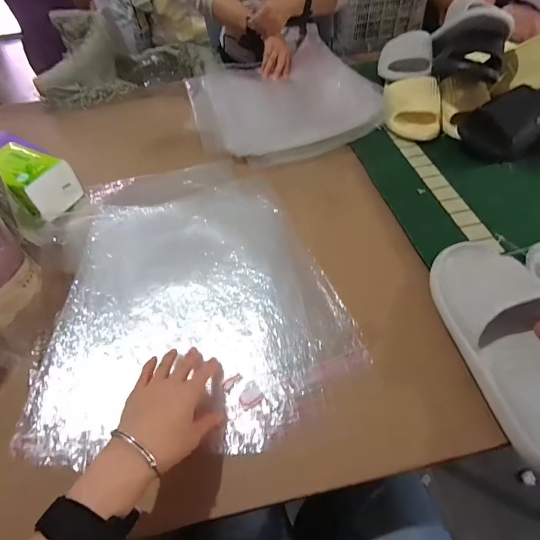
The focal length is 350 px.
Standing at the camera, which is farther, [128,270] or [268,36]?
[268,36]

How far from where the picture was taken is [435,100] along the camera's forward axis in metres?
0.701

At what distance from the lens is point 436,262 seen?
49.2 cm

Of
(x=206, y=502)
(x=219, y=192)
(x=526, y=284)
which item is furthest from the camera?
(x=219, y=192)

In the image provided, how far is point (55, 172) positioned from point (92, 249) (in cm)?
17.2

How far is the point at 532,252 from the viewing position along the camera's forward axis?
1.588 ft

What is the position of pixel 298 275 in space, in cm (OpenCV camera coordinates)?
(4.3, 0.7, 51.1)

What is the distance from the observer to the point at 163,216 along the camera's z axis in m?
0.591

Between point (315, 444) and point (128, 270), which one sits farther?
point (128, 270)

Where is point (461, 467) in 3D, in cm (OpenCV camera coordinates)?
(52.6, 54.2, 95.1)

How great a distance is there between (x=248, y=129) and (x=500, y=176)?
1.665 ft

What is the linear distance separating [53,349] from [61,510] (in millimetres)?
249

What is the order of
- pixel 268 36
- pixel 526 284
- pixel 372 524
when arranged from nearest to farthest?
pixel 526 284 → pixel 372 524 → pixel 268 36

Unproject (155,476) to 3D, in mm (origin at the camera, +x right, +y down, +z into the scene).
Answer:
(-99, 178, 299)

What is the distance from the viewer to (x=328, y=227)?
56.2 cm

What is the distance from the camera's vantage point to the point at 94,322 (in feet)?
1.578

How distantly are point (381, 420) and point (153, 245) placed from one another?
0.408 metres

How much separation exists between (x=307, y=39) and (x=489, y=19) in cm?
46.8

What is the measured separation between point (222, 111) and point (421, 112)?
42.1 cm

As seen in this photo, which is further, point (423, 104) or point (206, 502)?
point (423, 104)

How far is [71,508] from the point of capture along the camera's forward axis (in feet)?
0.874

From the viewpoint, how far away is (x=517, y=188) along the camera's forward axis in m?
0.662

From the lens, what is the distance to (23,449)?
0.393m
